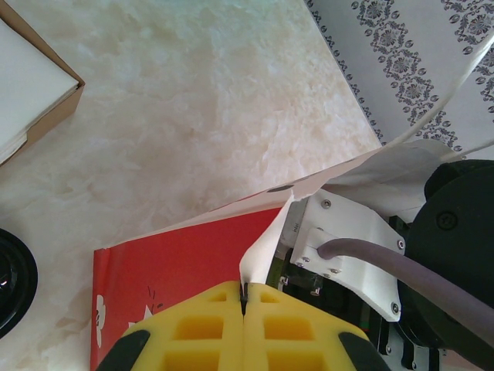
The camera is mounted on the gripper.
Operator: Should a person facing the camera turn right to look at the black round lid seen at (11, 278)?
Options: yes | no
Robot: yes
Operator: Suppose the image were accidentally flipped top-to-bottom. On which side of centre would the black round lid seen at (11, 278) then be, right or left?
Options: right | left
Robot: left
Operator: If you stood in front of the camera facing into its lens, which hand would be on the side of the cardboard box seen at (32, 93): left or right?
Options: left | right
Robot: right
